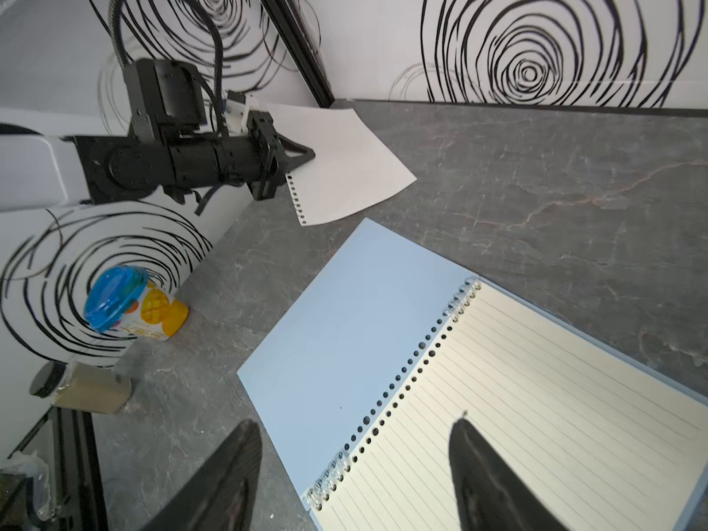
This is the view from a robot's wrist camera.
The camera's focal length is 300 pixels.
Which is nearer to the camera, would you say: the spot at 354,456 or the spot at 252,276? The spot at 354,456 is nearer the lens.
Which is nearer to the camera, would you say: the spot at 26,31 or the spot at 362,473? The spot at 362,473 is nearer the lens.
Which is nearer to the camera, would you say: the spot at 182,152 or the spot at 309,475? The spot at 309,475 is nearer the lens.
